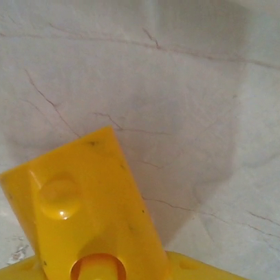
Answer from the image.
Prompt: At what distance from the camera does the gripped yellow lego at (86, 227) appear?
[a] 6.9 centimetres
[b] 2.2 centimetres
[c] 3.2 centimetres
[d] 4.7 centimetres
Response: [a]

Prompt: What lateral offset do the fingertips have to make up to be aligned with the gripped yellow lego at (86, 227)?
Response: Left 0.6 centimetres.

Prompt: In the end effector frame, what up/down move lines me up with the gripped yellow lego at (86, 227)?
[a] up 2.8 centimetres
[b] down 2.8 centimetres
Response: [a]

